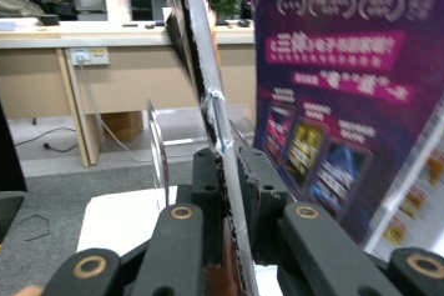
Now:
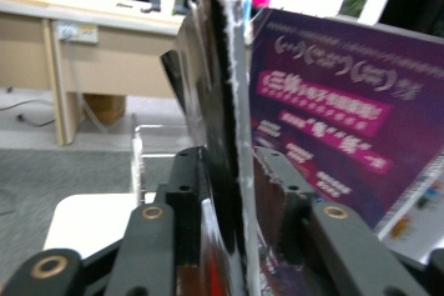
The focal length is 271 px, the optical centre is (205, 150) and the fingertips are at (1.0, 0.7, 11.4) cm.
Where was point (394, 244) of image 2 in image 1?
[434, 189]
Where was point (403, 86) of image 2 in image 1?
[414, 8]
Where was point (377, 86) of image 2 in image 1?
[386, 16]
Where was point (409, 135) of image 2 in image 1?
[429, 54]
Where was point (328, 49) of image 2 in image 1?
out of view
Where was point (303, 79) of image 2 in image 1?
[308, 33]
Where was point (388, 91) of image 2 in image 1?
[400, 17]
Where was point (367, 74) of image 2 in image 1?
[372, 6]
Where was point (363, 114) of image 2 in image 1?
[376, 49]
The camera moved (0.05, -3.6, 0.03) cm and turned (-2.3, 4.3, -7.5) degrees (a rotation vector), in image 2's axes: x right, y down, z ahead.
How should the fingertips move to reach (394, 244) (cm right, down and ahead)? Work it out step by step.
Match in image 1: (434, 189)
Lens distortion: small
Without the rotation = (434, 189) rotated by (2.3, -4.3, 7.5) degrees = (394, 202)
Parallax in y = 202 − 244 = -42 px
Pixels from centre = 202 − 150 = 52 px
Depth = (focal length × move down − pixels from centre × move ahead) / parallax = (271 × (-3.6) − 52 × 0.03) / (-42) = (-975.6 − 1.56) / (-42) = -977.16 / (-42) = 23.3 cm
Right of the camera ≈ 16.5 cm
Down from the camera ≈ 8.2 cm
Offset = (right, down, depth) − fingertips = (16.5, 8.2, 23.3) − (1.0, 0.7, 11.4) = (15.5, 7.5, 11.9) cm
If I closed now, would that point be between the fingertips? no
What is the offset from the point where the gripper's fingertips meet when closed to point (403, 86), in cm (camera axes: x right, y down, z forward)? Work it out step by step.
Match in image 1: (414, 8)
Lens distortion: small
Without the rotation = (414, 8) rotated by (2.3, -4.3, 7.5) degrees = (403, 29)
Parallax in y = 29 − 86 = -57 px
Pixels from centre = 29 − 150 = -121 px
Depth = (focal length × move down − pixels from centre × move ahead) / parallax = (271 × (-3.6) − (-121) × 0.03) / (-57) = (-975.6 − (-3.63)) / (-57) = -971.97 / (-57) = 17.1 cm
Right of the camera = (x − centre x) × depth / focal length = (403 − 205) × 17.1 / 271 = 12.5 cm
Down from the camera = (y − centre y) × depth / focal length = (86 − 150) × 17.1 / 271 = -4.0 cm
Offset = (right, down, depth) − fingertips = (12.5, -4.0, 17.1) − (1.0, 0.7, 11.4) = (11.5, -4.7, 5.7) cm
If I closed now, would that point be between the fingertips? no
